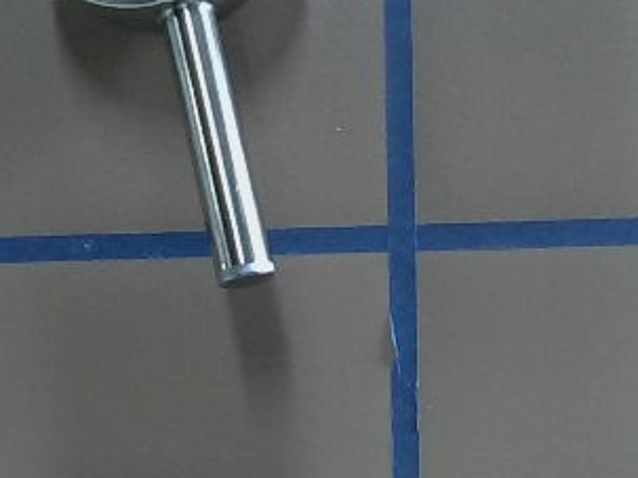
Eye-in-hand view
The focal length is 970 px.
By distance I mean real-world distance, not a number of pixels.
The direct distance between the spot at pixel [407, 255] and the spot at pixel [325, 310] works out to 1.4 in.
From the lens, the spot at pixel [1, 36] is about 14.8 in away.
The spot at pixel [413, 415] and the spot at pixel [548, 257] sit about 3.0 in from each other.
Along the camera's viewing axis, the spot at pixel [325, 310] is 14.1 in out.
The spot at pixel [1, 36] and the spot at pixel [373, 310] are 7.0 in apart.
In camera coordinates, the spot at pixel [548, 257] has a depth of 14.0 in.
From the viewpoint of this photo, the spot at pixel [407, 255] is 14.1 in away.
